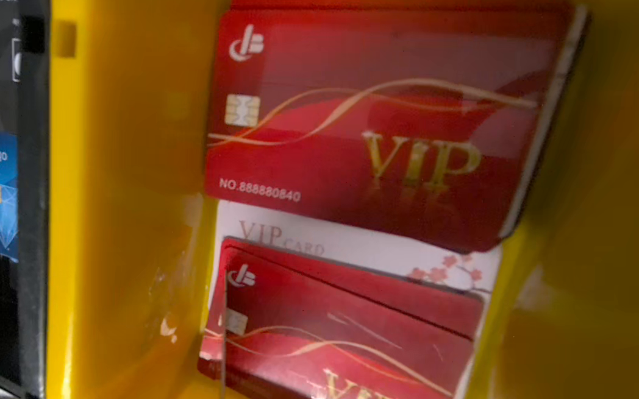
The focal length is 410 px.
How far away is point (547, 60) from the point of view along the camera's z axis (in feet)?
0.400

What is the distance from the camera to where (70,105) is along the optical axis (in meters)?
0.079

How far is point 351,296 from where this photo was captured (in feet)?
0.474

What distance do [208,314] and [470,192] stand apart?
0.319ft

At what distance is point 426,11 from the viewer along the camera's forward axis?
124mm

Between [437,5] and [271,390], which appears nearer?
[437,5]

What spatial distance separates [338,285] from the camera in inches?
5.71

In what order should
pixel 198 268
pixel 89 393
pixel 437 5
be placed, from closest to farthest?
pixel 89 393 → pixel 437 5 → pixel 198 268

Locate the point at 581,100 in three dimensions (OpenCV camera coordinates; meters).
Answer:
(0.060, -0.021, 0.124)

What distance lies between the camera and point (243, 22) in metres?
0.129

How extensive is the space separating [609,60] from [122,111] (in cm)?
11.2

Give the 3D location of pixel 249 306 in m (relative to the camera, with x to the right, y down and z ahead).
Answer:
(-0.027, 0.037, 0.150)

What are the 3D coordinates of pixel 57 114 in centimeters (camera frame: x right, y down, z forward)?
(-5.5, -1.8, 7.9)

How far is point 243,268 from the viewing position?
5.86 inches

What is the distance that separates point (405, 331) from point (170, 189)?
0.286 feet

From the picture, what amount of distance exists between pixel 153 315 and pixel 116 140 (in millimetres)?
56

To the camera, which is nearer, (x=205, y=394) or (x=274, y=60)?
(x=274, y=60)

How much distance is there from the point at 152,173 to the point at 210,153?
0.031 meters

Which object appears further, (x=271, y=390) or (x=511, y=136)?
(x=271, y=390)

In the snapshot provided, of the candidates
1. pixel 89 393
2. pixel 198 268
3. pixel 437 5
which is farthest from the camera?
pixel 198 268

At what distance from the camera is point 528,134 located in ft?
0.407

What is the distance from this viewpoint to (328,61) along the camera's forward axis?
128mm

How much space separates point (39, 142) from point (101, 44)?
0.024 meters
